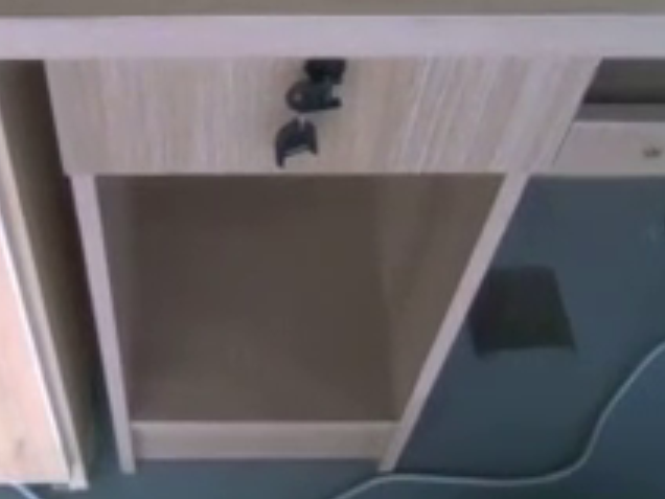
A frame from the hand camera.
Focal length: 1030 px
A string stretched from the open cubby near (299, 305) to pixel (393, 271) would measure 10.5 centimeters.
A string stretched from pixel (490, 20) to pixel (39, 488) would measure 76.7 centimeters.
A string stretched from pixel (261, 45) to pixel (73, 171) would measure 16.3 centimeters.
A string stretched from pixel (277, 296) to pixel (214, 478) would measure 21.0 centimeters.
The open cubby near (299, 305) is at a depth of 107.4 centimeters.
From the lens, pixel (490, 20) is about 51.6 centimeters away.
